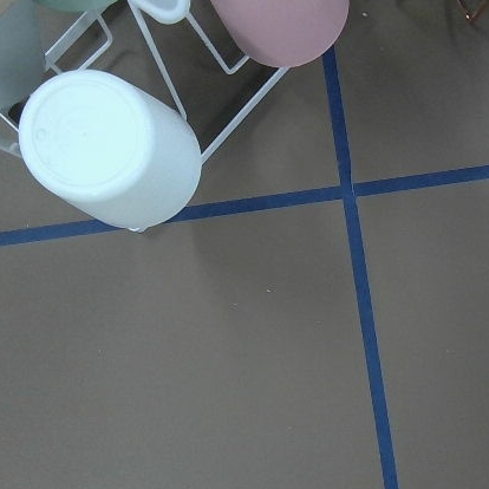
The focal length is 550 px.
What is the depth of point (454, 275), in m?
0.400
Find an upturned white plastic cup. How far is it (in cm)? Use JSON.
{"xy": [110, 150], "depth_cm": 23.4}
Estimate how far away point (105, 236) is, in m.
0.393
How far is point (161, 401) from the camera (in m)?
0.391
